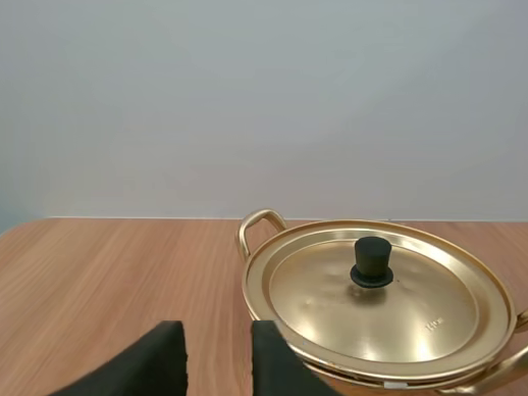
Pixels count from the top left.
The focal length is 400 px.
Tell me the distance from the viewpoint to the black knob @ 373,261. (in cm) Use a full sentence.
The depth of the black knob @ 373,261 is 24.4 cm.

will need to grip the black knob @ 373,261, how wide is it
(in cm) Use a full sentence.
The estimated width of the black knob @ 373,261 is 2.0 cm.

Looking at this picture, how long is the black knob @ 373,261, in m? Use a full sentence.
In the real world, the longest dimension of the black knob @ 373,261 is about 0.033 m.

